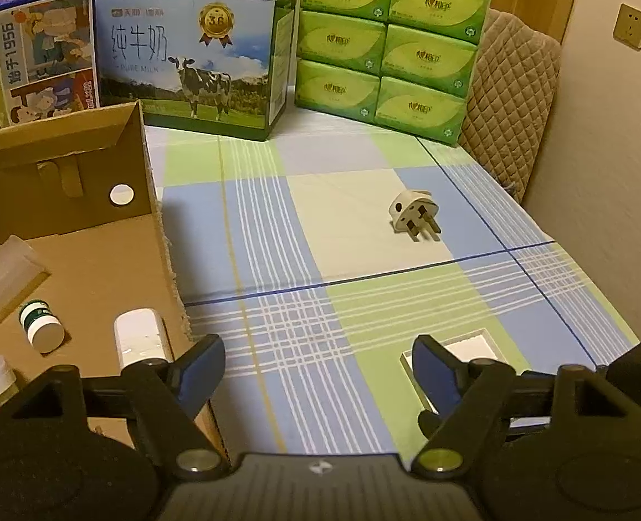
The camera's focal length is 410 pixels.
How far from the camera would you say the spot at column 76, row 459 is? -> 0.05 m.
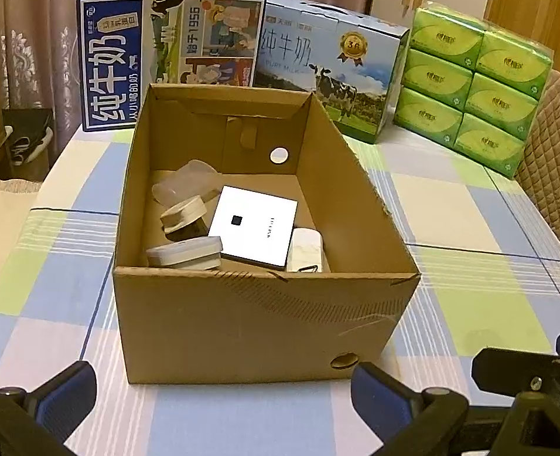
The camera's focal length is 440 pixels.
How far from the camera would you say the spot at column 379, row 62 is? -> 0.67 m.
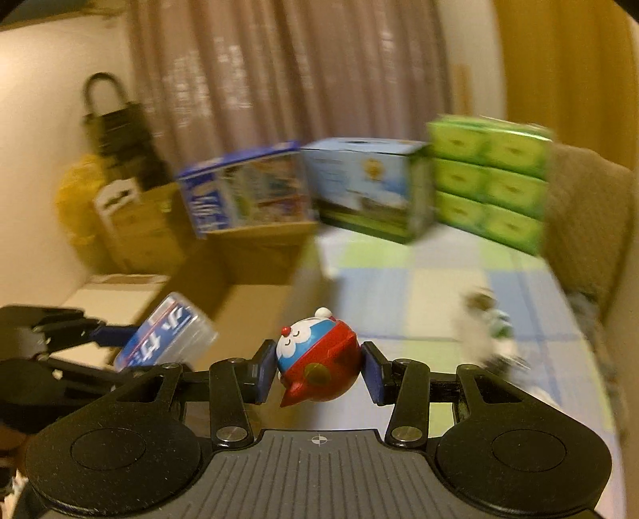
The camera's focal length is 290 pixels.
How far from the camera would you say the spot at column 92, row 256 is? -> 1.39 m.
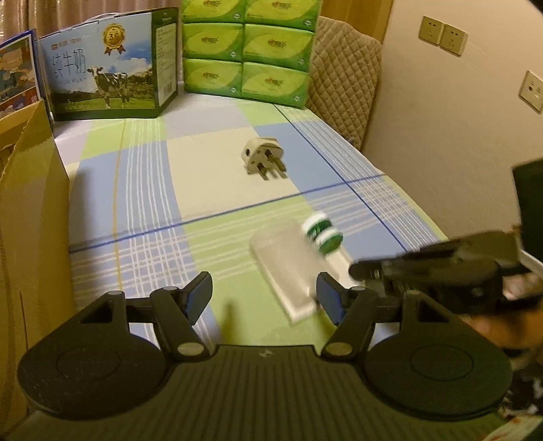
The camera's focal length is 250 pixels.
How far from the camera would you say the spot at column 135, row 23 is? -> 0.27 m.
